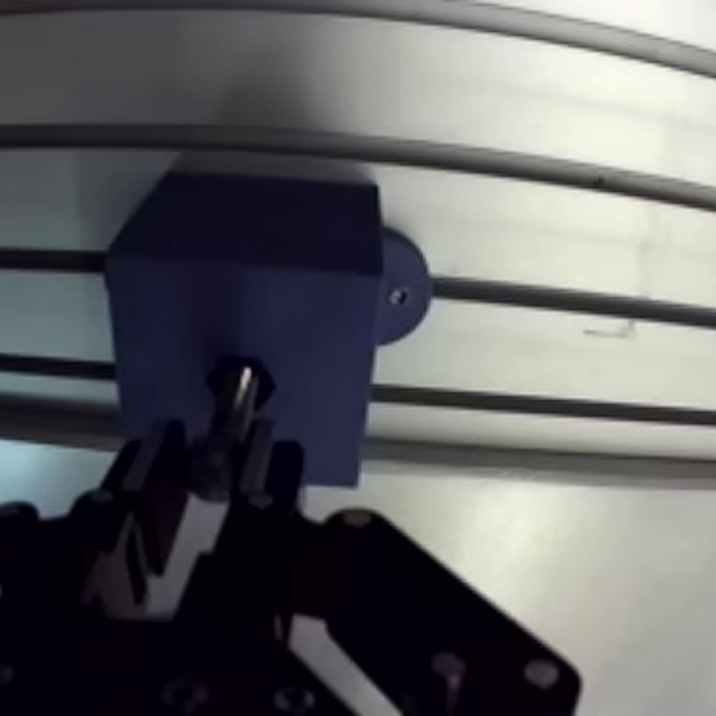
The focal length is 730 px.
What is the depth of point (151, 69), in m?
0.221
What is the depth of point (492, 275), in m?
0.262
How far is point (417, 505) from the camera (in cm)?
31.6
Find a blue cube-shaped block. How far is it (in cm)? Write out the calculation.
Location: (244, 252)
Opposite edges: (112, 318), (376, 336)
Span in the image = √((376 - 112)² + (336 - 318)²) = 265 px
Real span ≈ 7.3 cm
Distance from the camera = focal length · real span / span in the image = 730 · 7.3 / 265 = 20.1 cm
